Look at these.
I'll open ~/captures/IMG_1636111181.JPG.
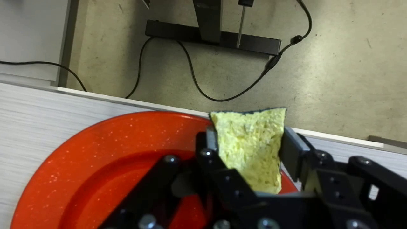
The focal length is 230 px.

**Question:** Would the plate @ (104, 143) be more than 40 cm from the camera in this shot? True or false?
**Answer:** False.

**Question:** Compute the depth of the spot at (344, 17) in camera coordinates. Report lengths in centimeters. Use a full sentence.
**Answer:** The depth of the spot at (344, 17) is 107.4 cm.

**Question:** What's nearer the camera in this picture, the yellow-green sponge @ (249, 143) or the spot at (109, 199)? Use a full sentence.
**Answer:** The yellow-green sponge @ (249, 143) and the spot at (109, 199) differ in depth, and the closer of them is the yellow-green sponge @ (249, 143).

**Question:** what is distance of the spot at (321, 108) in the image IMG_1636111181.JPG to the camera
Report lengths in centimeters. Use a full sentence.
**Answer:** Relative to the camera, the spot at (321, 108) in the image IMG_1636111181.JPG sits at a depth of 109.2 cm.

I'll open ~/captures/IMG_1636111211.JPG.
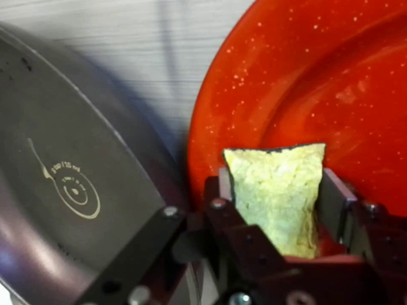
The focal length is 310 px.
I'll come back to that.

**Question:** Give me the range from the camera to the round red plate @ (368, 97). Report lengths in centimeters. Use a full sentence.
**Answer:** From the viewpoint of this photo, the round red plate @ (368, 97) is 13.9 cm away.

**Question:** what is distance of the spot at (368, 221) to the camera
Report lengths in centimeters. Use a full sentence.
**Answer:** In this image, the depth of the spot at (368, 221) is roughly 11.2 cm.

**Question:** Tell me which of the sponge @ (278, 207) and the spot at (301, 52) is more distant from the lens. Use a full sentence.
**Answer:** Of the sponge @ (278, 207) and the spot at (301, 52), the one with the larger depth is the sponge @ (278, 207).

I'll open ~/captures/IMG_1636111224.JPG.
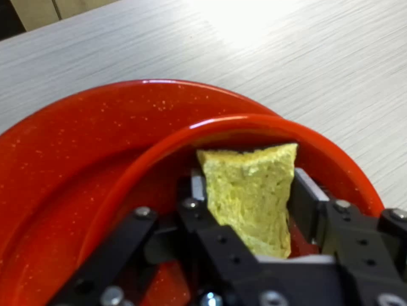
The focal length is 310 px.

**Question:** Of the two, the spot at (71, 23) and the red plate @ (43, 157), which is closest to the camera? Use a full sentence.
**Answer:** Of the spot at (71, 23) and the red plate @ (43, 157), the shallower in depth is the red plate @ (43, 157).

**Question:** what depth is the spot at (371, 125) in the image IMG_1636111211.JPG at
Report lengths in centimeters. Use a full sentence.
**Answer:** The depth of the spot at (371, 125) in the image IMG_1636111211.JPG is 14.4 cm.

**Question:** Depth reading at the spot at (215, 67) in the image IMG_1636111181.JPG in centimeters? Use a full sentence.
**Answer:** From the look of it, the spot at (215, 67) in the image IMG_1636111181.JPG is 111.5 cm from the camera.

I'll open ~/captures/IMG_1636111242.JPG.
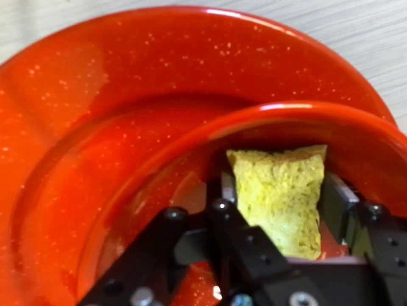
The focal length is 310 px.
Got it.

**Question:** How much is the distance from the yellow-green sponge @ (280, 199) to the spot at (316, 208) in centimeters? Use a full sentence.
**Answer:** The estimated distance from the spot at (316, 208) to the yellow-green sponge @ (280, 199) is 1.9 cm.

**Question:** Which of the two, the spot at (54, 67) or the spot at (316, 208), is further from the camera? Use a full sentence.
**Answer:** Of the spot at (54, 67) and the spot at (316, 208), the more distant from the viewpoint is the spot at (316, 208).

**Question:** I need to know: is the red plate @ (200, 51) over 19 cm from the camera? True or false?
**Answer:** False.

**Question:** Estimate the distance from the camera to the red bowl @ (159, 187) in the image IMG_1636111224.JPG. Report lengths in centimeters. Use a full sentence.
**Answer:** The z-distance from the camera to the red bowl @ (159, 187) in the image IMG_1636111224.JPG is 16.8 cm.

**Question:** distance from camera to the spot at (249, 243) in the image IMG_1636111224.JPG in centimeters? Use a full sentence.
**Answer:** Looking through the camera, the spot at (249, 243) in the image IMG_1636111224.JPG is about 15.3 cm away.

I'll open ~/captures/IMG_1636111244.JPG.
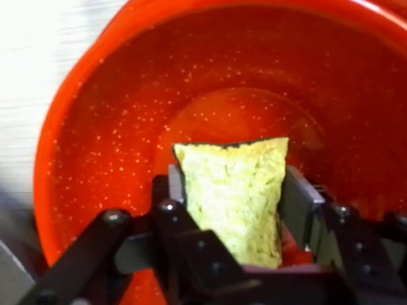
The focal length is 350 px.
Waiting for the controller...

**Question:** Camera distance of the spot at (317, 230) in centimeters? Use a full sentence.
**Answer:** Relative to the camera, the spot at (317, 230) sits at a depth of 13.3 cm.

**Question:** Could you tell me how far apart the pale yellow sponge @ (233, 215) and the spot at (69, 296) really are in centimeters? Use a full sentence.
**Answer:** The distance from the pale yellow sponge @ (233, 215) to the spot at (69, 296) is 8.6 cm.

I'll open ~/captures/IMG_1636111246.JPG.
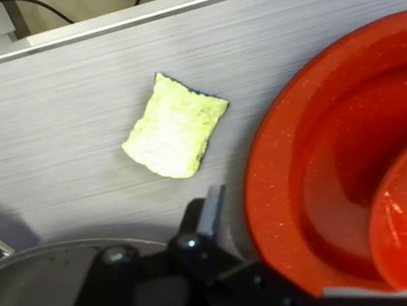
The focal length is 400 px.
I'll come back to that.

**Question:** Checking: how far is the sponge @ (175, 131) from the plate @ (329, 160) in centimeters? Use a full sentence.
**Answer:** The sponge @ (175, 131) and the plate @ (329, 160) sit about 11.5 cm from each other.

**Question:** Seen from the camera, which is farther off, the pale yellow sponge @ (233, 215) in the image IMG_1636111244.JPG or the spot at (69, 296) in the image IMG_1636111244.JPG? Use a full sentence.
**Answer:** Of the pale yellow sponge @ (233, 215) in the image IMG_1636111244.JPG and the spot at (69, 296) in the image IMG_1636111244.JPG, the more remote from the camera is the pale yellow sponge @ (233, 215) in the image IMG_1636111244.JPG.

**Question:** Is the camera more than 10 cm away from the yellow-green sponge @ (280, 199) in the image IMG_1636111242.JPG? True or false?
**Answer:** True.

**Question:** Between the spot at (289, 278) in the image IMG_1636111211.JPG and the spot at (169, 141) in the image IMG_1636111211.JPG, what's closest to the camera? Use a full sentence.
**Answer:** When the spot at (289, 278) in the image IMG_1636111211.JPG and the spot at (169, 141) in the image IMG_1636111211.JPG are compared by distance to the camera, the closer is the spot at (289, 278) in the image IMG_1636111211.JPG.

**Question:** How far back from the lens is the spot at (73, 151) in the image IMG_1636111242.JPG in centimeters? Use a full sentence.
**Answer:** Measured from the camera, the spot at (73, 151) in the image IMG_1636111242.JPG is 15.3 cm away.

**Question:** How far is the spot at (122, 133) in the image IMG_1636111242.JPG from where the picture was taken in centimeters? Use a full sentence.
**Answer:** The range from the camera to the spot at (122, 133) in the image IMG_1636111242.JPG is 15.3 cm.

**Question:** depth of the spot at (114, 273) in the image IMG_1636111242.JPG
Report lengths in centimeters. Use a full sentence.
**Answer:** Along the camera's viewing axis, the spot at (114, 273) in the image IMG_1636111242.JPG is 9.1 cm out.

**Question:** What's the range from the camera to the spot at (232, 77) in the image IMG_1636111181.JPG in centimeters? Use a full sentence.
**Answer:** The z-distance from the camera to the spot at (232, 77) in the image IMG_1636111181.JPG is 111.3 cm.

